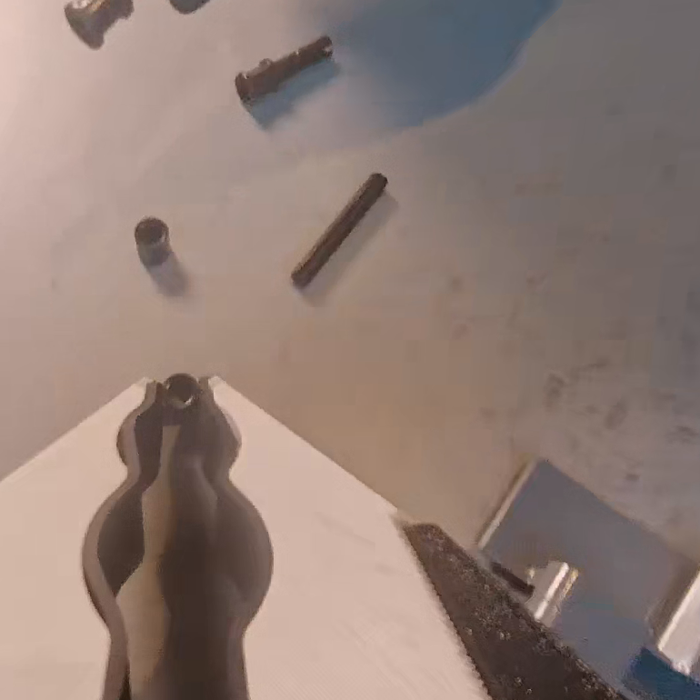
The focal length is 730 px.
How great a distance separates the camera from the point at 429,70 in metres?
0.192

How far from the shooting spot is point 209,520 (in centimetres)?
14.4

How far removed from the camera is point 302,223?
172 mm

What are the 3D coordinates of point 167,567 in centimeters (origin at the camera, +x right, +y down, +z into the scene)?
(-3.8, 4.4, 13.9)

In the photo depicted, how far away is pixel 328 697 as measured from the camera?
2.77 inches

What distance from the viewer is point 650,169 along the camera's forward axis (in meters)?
0.193

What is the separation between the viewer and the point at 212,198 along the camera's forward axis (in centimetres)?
17.0

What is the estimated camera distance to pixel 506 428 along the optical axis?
0.164m

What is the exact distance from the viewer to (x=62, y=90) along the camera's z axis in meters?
0.172

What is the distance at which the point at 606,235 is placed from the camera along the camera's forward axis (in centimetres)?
18.5
